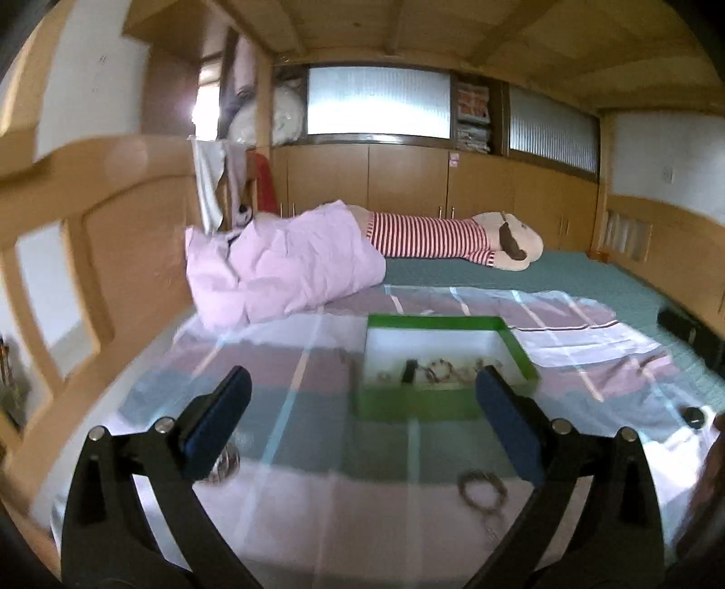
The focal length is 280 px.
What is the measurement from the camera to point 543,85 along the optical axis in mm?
930

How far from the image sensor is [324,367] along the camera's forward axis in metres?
0.488

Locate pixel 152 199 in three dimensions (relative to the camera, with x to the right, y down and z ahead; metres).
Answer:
(-0.450, -0.187, 0.449)

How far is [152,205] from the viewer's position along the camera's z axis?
1.488ft

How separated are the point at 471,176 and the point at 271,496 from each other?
139.6 cm

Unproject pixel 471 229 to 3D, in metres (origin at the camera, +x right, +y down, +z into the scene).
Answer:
(0.456, -0.239, 1.085)

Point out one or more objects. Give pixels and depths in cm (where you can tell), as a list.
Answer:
- crumpled pink quilt (281,267): 65.9 cm
- bead bracelet (438,369)
- striped plush toy (453,242): 107.5 cm
- green box (521,351): 41.0 cm
- black watch (409,373): 43.1 cm
- chain (483,492)

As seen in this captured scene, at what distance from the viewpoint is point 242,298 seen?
0.571 meters

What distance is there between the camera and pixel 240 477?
0.868ft

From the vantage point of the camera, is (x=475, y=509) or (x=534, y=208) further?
(x=534, y=208)

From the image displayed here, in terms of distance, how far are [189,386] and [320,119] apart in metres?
1.262

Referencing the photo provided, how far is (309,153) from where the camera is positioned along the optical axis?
1.173 meters

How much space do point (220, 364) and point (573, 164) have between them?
6.207ft

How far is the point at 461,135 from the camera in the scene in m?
1.342

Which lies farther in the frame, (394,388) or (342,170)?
(342,170)

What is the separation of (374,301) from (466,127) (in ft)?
4.088

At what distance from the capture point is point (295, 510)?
23.4 cm

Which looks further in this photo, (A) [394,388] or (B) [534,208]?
(B) [534,208]
